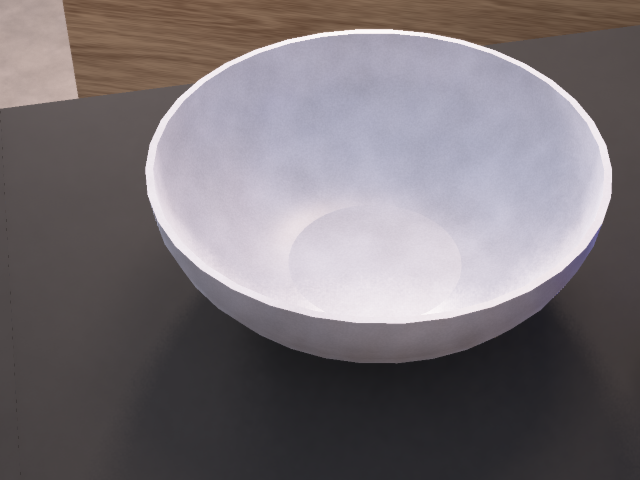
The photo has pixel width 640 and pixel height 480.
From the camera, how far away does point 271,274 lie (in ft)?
1.750

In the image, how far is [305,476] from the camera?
1.522 feet

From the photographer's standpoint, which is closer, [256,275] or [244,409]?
[244,409]

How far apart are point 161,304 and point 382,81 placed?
14.2cm

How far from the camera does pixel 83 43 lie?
4.144 feet

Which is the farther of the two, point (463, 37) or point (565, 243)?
point (463, 37)

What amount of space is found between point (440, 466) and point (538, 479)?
0.114ft

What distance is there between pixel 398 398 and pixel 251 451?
0.060 meters

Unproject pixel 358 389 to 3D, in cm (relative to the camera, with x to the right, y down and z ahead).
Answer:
(1.5, 5.7, 49.4)

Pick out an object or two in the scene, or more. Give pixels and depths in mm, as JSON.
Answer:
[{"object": "bowl", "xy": [378, 192], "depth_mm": 571}]

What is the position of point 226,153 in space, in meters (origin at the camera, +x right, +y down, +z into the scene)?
(-0.040, -0.037, 0.556)

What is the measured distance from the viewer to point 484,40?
45.96 inches

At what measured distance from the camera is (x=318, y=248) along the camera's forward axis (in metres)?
0.547

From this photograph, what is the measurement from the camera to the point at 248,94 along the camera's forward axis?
0.562 meters

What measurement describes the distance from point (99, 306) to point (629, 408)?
0.697 ft

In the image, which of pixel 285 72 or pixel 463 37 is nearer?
pixel 285 72

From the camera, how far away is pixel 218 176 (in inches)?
21.68

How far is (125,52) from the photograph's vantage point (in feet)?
4.134
